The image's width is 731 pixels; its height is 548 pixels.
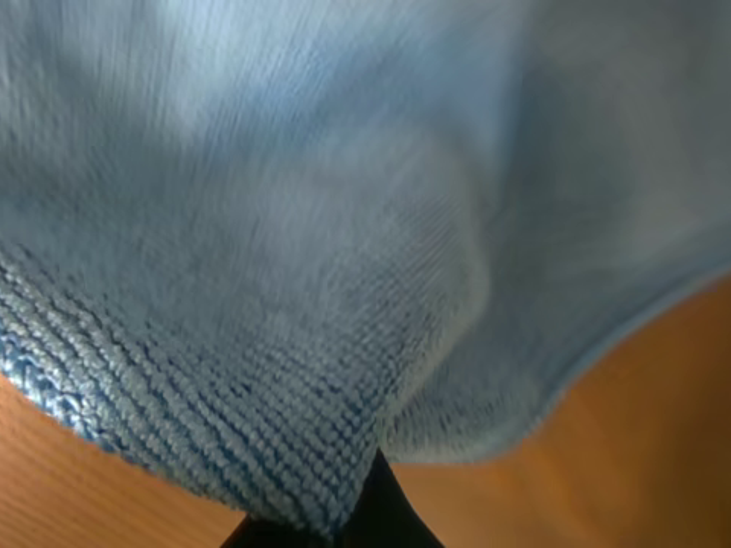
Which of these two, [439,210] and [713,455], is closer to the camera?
[439,210]

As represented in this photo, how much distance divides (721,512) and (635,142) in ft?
0.616

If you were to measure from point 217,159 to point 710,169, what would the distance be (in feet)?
0.540

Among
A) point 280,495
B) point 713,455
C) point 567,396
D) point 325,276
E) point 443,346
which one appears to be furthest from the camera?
point 713,455

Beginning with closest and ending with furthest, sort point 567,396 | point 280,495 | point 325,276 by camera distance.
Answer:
point 280,495
point 325,276
point 567,396

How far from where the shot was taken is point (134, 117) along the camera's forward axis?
12.5 centimetres

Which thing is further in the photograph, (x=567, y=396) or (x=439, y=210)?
(x=567, y=396)

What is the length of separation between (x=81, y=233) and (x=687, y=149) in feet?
0.633

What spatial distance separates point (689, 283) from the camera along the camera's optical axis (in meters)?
0.189

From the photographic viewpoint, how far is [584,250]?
0.591 ft

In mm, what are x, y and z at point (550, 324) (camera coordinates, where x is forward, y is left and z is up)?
(183, -66, -18)

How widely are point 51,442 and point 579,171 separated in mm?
191

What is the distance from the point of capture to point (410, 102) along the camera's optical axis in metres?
0.143

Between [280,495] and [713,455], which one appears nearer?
[280,495]

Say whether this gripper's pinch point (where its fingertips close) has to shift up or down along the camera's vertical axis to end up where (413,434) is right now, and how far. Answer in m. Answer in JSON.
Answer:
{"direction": "down", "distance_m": 0.023}

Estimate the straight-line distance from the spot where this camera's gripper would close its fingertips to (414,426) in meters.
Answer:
0.089

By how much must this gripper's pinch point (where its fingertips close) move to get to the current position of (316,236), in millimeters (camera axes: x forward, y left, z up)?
(52, 6, 46)

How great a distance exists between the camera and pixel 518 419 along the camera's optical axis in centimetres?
19.0

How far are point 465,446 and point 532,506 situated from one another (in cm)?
5.1

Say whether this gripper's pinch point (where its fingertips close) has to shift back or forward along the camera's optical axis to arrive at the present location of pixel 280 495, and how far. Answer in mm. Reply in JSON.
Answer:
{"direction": "back", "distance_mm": 31}

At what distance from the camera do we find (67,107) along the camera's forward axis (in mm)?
119

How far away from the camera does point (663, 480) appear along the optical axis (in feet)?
0.740

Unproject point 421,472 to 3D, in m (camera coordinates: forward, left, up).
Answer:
(0.189, -0.021, -0.075)

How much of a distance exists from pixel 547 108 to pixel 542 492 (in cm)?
15.1

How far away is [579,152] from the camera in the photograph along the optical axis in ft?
0.546

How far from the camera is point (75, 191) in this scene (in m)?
0.127

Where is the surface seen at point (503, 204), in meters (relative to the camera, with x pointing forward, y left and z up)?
(0.167, -0.045, 0.023)
